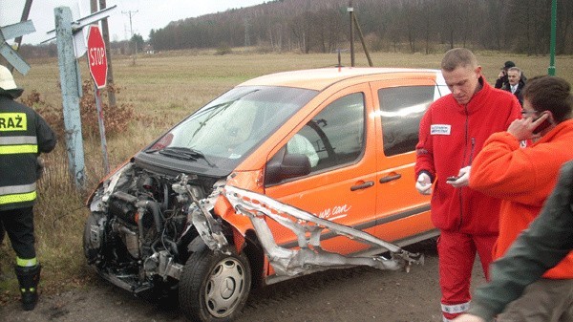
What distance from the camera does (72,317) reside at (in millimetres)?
4191

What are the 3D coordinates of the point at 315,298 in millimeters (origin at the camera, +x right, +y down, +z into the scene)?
(226, 1065, 4508)

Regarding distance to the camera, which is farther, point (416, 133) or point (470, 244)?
point (416, 133)

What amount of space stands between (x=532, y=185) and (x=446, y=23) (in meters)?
68.0

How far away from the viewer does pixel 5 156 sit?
416 cm

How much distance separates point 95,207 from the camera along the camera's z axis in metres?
4.57

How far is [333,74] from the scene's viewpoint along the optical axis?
5000 mm

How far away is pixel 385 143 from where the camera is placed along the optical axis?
470 cm

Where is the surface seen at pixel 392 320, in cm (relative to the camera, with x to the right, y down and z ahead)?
(76, 114, 416)

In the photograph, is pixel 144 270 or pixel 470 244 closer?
pixel 470 244

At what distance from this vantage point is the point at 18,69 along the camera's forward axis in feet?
22.2

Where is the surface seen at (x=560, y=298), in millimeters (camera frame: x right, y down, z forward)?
(1073, 539, 2283)

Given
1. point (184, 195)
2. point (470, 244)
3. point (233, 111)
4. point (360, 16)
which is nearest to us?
point (470, 244)

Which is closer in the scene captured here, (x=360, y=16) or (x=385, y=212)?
(x=385, y=212)

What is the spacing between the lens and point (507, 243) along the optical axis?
2.57m

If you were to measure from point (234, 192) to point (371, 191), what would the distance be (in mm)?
1249

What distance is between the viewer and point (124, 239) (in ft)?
14.4

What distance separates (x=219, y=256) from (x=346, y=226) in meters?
0.86

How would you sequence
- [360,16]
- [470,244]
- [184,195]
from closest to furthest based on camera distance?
[470,244] < [184,195] < [360,16]

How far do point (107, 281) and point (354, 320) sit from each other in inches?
78.2

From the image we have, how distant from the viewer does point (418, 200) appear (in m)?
4.90

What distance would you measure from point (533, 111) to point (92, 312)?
10.9 feet

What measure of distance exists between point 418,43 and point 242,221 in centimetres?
6580
